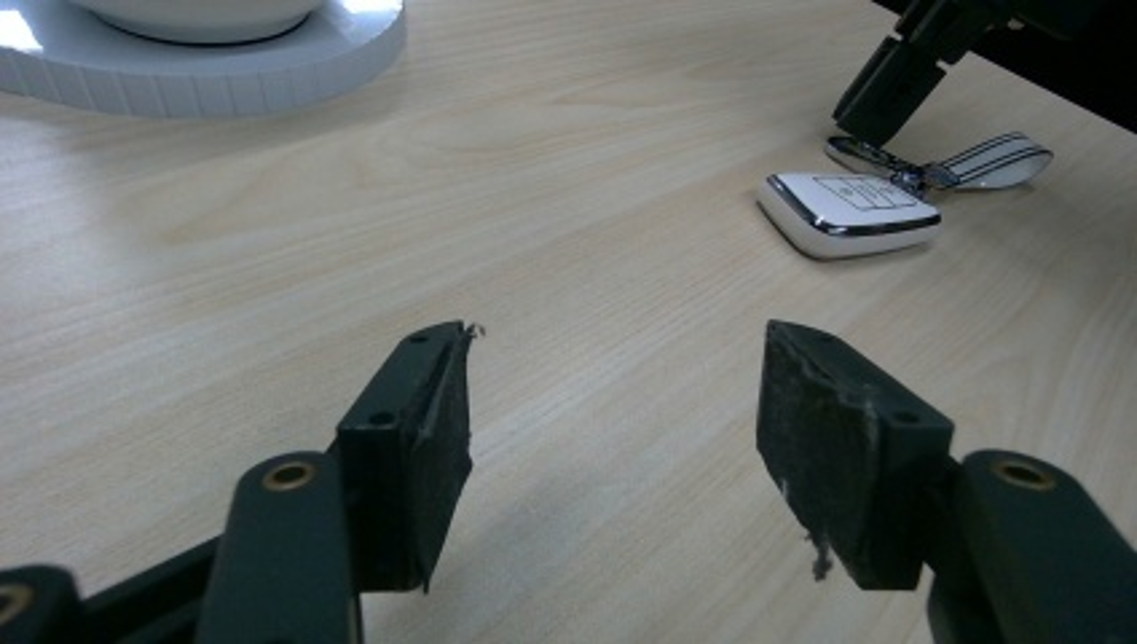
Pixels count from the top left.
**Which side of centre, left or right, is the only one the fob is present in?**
right

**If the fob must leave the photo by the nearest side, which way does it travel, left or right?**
right

